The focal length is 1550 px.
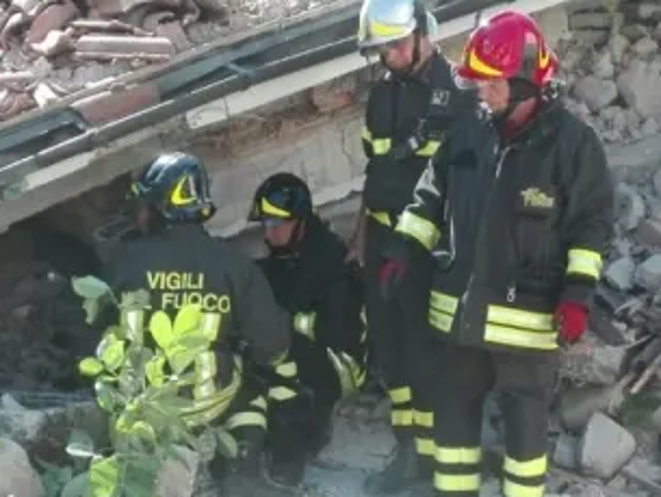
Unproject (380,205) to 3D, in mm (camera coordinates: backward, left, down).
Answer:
(-6965, -222, -194)

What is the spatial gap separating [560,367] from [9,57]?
3.34 metres

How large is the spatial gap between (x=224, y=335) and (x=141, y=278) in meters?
0.43

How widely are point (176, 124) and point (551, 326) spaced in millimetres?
2406

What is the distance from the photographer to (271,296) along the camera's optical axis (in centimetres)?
672

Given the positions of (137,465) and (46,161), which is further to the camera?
(46,161)

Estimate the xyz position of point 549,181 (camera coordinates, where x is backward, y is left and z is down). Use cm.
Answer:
(-618, -87, -27)

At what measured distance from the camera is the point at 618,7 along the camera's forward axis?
909 centimetres

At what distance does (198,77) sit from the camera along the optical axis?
25.4ft

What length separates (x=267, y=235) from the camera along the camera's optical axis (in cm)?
733

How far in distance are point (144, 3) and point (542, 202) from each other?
2.94m

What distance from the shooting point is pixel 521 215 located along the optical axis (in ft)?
20.4

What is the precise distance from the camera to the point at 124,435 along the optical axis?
20.2 feet

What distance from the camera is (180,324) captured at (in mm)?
6072

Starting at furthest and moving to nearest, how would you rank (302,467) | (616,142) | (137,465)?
(616,142) → (302,467) → (137,465)

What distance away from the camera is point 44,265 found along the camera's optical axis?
9263 mm

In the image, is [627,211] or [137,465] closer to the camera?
[137,465]

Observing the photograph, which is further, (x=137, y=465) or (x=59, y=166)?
(x=59, y=166)

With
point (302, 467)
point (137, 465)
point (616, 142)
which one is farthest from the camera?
point (616, 142)

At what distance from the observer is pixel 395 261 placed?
675 centimetres

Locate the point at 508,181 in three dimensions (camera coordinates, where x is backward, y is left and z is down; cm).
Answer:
(-625, -71, -27)

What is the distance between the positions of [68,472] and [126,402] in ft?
1.54

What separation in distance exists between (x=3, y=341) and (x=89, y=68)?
176 cm
